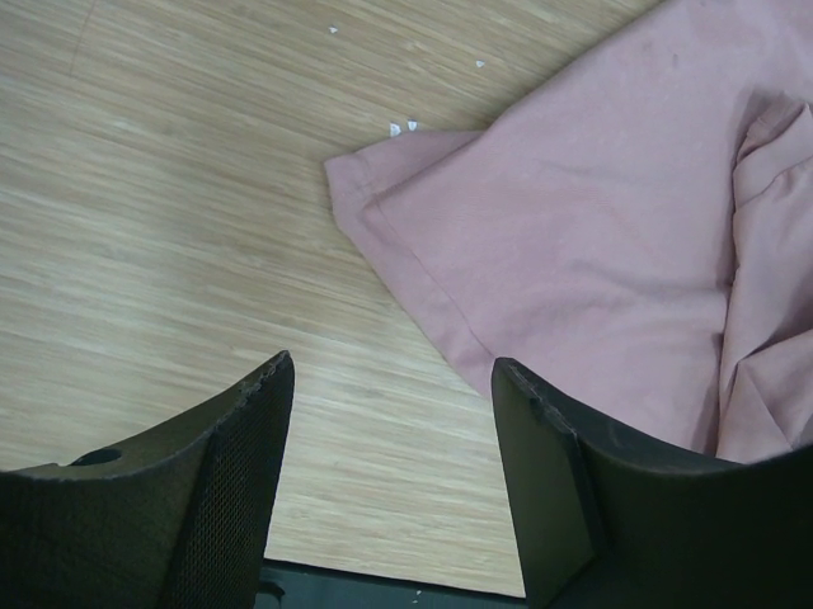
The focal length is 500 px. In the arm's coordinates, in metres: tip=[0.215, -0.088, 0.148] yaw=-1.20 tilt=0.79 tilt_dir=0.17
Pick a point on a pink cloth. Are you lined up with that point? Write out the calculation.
Pink cloth: at (577, 240)
Spot straight below the gripper: (348, 313)
Offset right in the image ≈ 0.139 m
Offset up in the image ≈ 0.043 m
Image right, in the arm's axes = (cos(yaw), sin(yaw)) = (cos(-1.20), sin(-1.20)) = (0.362, -0.932)
Image up, in the arm's axes = (-sin(yaw), cos(yaw)) = (0.932, 0.362)
Move = offset right · image right + offset up · image up = 0.139 · (0.362, -0.932) + 0.043 · (0.932, 0.362) = (0.090, -0.114) m
Target = tip + move = (0.215, -0.088) + (0.090, -0.114) = (0.305, -0.202) m
Distance to move = √(0.090² + (-0.114)²) = 0.145 m
Lined up (within 0.02 m)? 0.145 ≥ 0.02, so no
